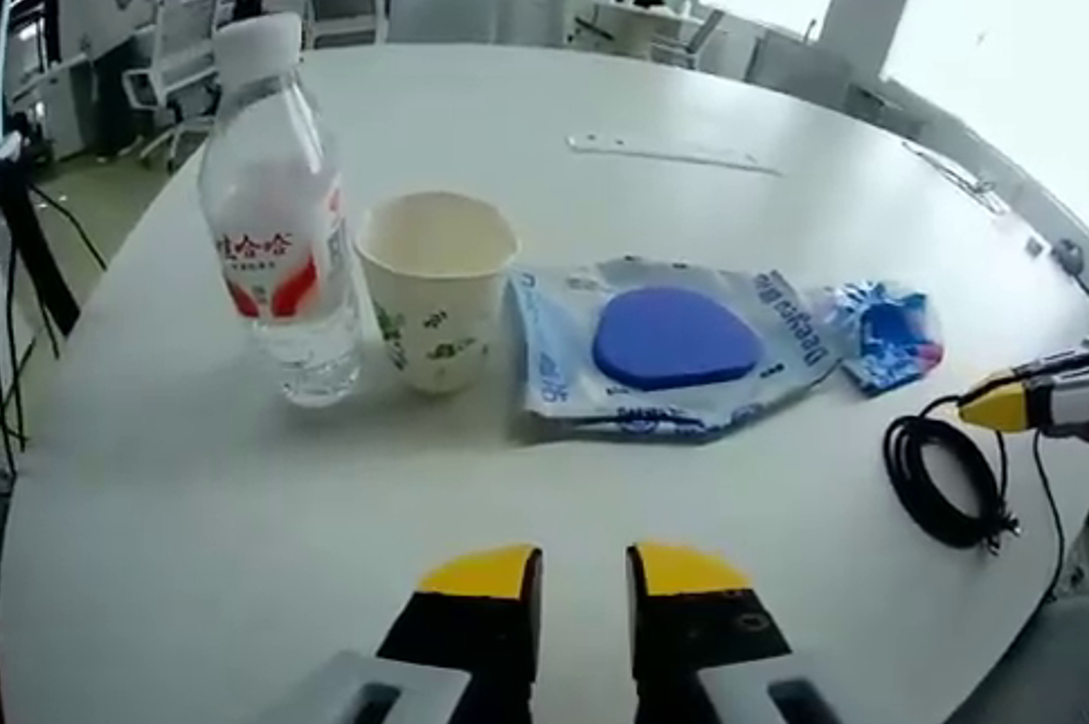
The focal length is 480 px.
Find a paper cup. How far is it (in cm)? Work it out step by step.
Location: (433, 248)
Edge pixels: (423, 193), (473, 380)
Size in the image = √((473 - 423)² + (380 - 193)²) = 194 px
Real size ≈ 9.5 cm
Depth = focal length × real size / size in the image = 480 × 9.5 / 194 = 23.5 cm
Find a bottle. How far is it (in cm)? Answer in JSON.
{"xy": [268, 181], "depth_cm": 12.8}
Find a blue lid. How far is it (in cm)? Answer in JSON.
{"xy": [664, 338], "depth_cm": 27.6}
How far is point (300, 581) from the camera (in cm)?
14.9
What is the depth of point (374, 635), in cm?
14.3
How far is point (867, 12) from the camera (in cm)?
207.6
